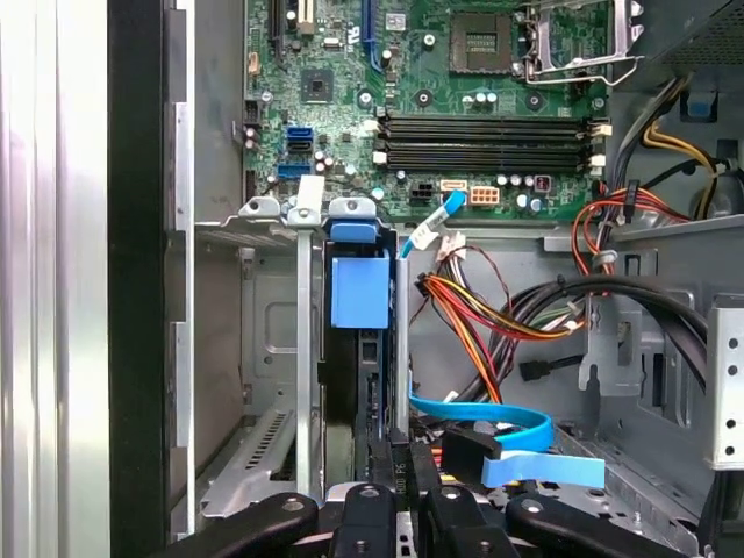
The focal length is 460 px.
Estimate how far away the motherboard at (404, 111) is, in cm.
31.2
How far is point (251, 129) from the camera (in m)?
0.302
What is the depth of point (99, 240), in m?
0.330
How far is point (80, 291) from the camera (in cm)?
33.0
